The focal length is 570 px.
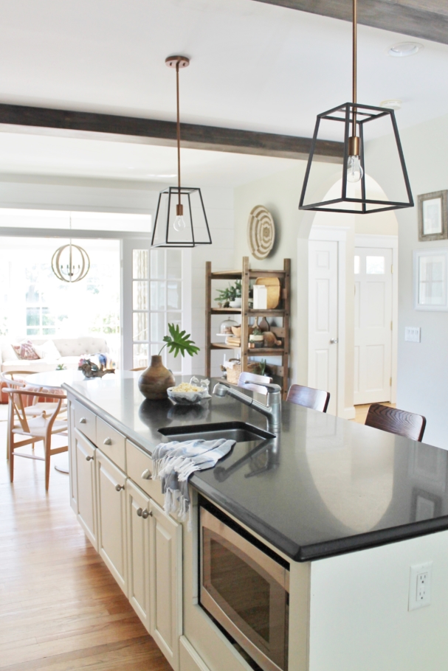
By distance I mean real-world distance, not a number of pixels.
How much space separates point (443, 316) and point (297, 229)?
1.83 metres

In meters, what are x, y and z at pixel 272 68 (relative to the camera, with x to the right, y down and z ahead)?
(0.25, -1.39, 2.97)

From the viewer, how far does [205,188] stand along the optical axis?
632 centimetres

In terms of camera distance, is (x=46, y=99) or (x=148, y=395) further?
(x=46, y=99)

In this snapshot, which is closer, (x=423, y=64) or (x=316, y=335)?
(x=423, y=64)

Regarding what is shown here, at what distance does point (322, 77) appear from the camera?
3104 millimetres

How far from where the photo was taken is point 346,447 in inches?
79.5

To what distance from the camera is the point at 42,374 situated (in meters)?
5.06

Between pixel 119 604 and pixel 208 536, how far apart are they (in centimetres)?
128

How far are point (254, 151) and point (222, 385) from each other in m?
2.33

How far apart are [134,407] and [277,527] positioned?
5.07 feet

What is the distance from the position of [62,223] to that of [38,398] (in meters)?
3.10

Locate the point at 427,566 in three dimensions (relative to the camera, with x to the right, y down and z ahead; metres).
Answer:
(0.48, 0.55, 1.37)

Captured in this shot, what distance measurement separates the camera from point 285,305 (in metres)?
5.32

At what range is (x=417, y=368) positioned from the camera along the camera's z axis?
13.2 ft

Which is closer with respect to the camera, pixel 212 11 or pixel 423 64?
pixel 212 11

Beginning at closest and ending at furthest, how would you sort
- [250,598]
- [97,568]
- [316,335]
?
[250,598]
[97,568]
[316,335]

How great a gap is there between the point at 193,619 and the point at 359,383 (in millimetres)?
5747

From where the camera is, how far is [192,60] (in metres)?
2.85

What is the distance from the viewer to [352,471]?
173 cm

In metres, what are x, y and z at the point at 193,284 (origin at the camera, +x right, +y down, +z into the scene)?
(-0.34, -0.57, 6.35)

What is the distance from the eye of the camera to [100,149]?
470 cm

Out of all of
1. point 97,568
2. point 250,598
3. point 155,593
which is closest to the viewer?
point 250,598
